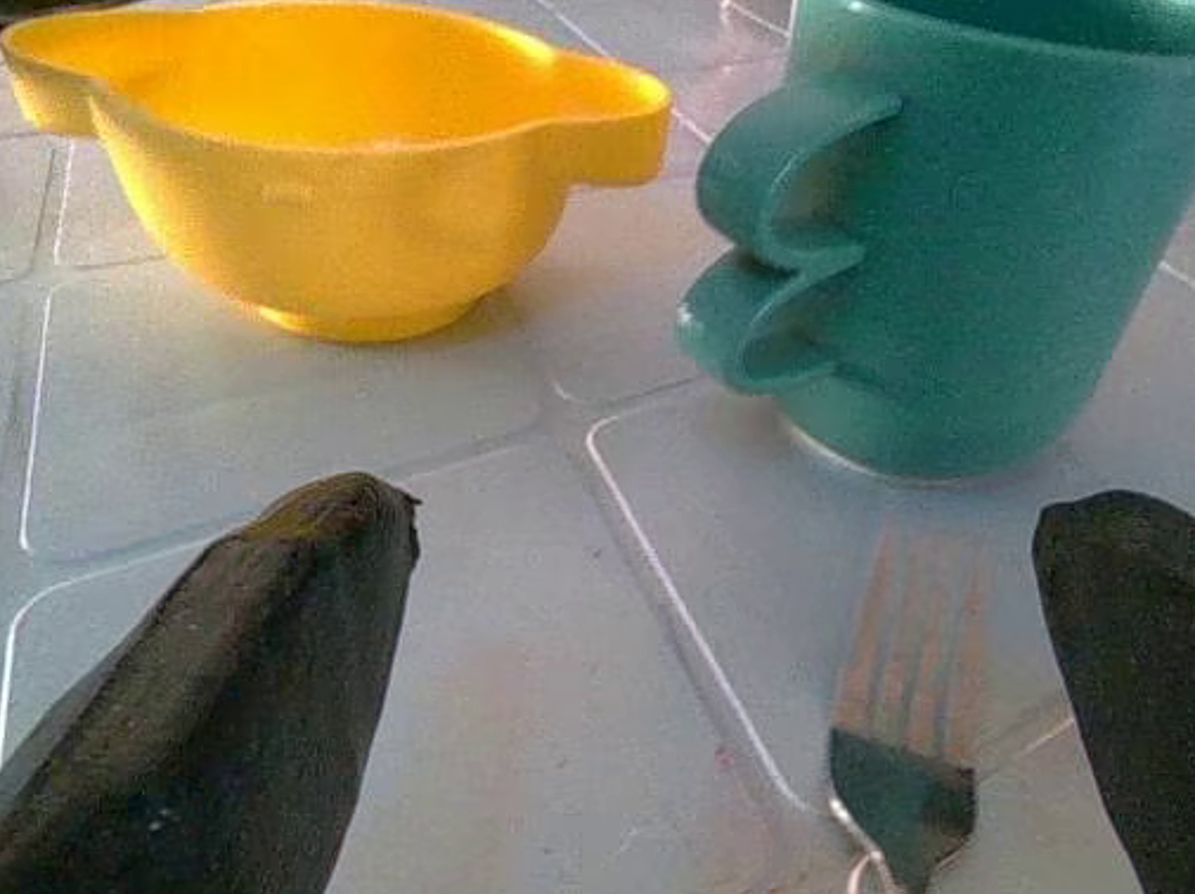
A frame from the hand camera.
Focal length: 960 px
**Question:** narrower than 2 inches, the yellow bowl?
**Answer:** no

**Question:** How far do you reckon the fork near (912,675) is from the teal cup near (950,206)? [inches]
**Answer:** roughly 3.1 inches

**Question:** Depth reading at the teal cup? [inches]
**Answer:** roughly 6.3 inches

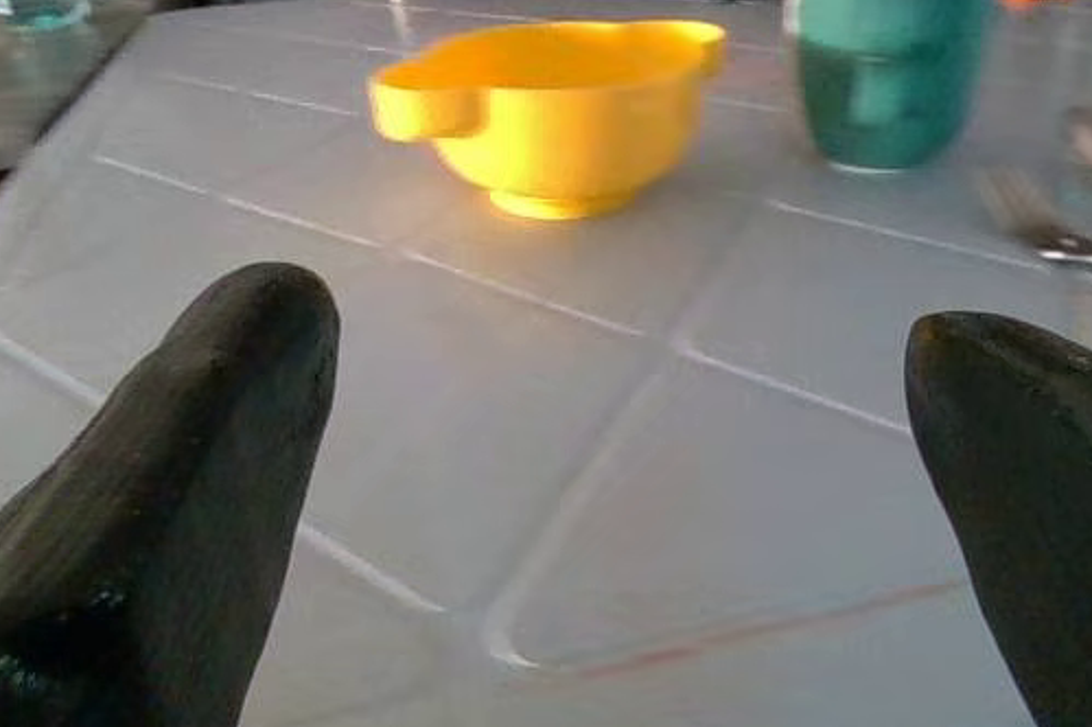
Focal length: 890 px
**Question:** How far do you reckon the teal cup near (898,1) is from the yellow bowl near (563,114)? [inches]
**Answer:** roughly 5.1 inches

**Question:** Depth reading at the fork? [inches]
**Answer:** roughly 13.0 inches

